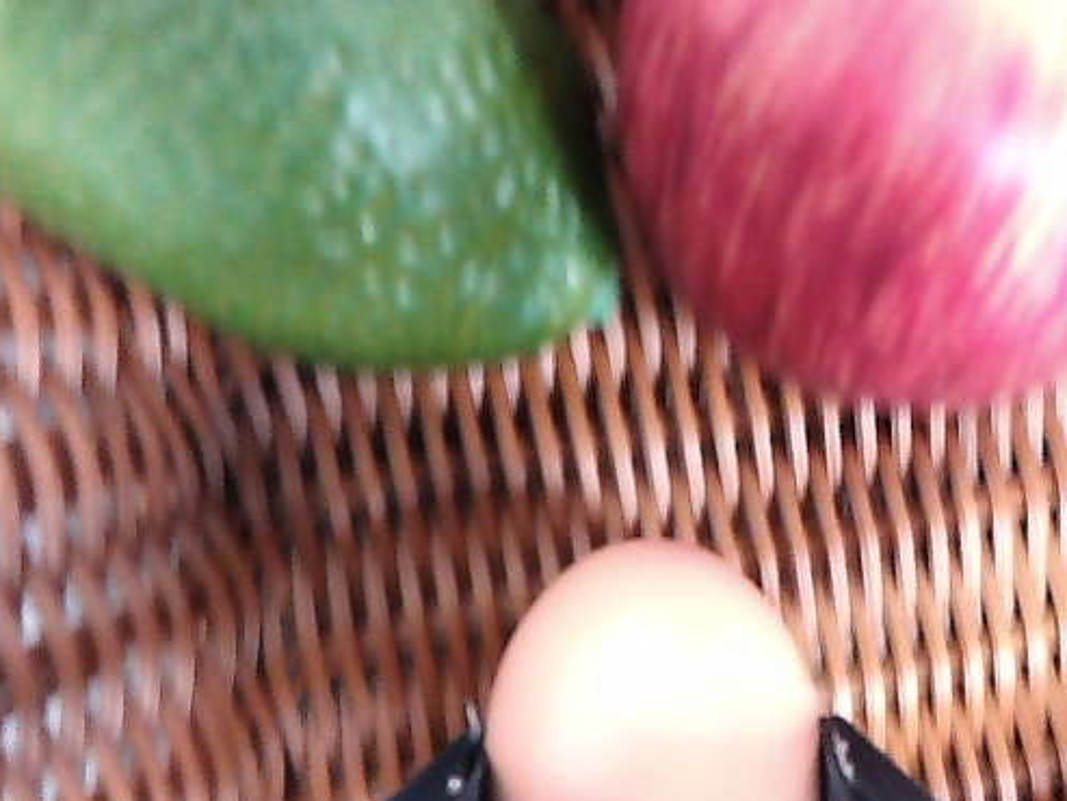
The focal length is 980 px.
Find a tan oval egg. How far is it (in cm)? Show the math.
Pixel: (652, 713)
Endpoints: (494, 784), (817, 784)
Apparent span = 817 − 494 = 323 px
Real span ≈ 3.7 cm
Distance from the camera = focal length × real span ÷ apparent span = 980 × 3.7 ÷ 323 = 11.2 cm
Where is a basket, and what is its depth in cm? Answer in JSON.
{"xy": [243, 574], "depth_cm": 14.1}
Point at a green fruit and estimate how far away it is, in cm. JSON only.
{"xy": [360, 182], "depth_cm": 9.4}
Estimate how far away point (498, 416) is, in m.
0.144
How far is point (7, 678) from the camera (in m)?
0.110
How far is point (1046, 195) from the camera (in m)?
0.077
